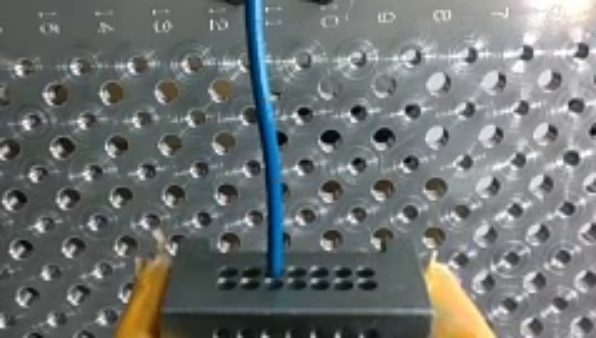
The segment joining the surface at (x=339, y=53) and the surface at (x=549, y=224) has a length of 0.106 meters.
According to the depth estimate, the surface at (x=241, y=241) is 0.293 meters from the camera.
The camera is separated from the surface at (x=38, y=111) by 0.276 meters.
